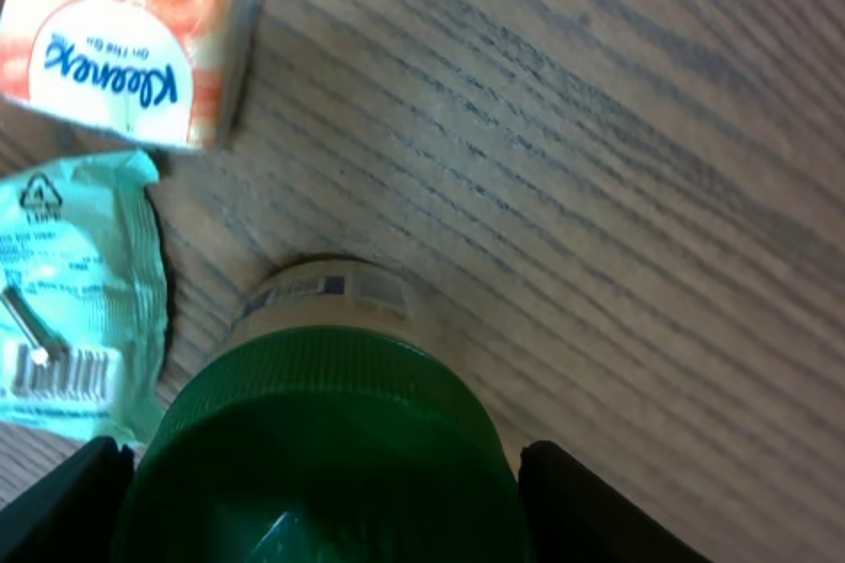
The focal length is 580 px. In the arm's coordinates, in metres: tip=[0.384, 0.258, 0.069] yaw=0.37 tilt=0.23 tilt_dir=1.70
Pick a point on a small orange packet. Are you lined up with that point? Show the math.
Small orange packet: pixel (125, 25)
Spot straight below the gripper: (338, 472)
Gap right in the picture ≈ -0.044 m
Gap up in the picture ≈ 0.077 m
Picture right, in the arm's axes = (cos(yaw), sin(yaw)) = (cos(0.37), sin(0.37)) = (0.932, 0.362)
Picture up, in the arm's axes = (-sin(yaw), cos(yaw)) = (-0.362, 0.932)
Move = gap right × picture right + gap up × picture up = -0.044 × (0.932, 0.362) + 0.077 × (-0.362, 0.932) = (-0.069, 0.056) m
Goal = tip + move = (0.384, 0.258) + (-0.069, 0.056) = (0.315, 0.314) m
Distance to move = √((-0.069)² + 0.056²) = 0.089 m
Lined up (within 0.02 m)? 0.089 ≥ 0.02, so no
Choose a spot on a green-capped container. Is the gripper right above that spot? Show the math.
Green-capped container: pixel (322, 475)
Spot straight below the gripper: (338, 472)
Gap right in the picture ≈ -0.003 m
Gap up in the picture ≈ 0.009 m
Picture right, in the arm's axes = (cos(yaw), sin(yaw)) = (cos(0.37), sin(0.37)) = (0.932, 0.362)
Picture up, in the arm's axes = (-sin(yaw), cos(yaw)) = (-0.362, 0.932)
Move = gap right × picture right + gap up × picture up = -0.003 × (0.932, 0.362) + 0.009 × (-0.362, 0.932) = (-0.006, 0.007) m
Goal = tip + move = (0.384, 0.258) + (-0.006, 0.007) = (0.378, 0.265) m
Distance to move = √((-0.006)² + 0.007²) = 0.009 m
Lined up (within 0.02 m)? 0.009 < 0.02, so yes
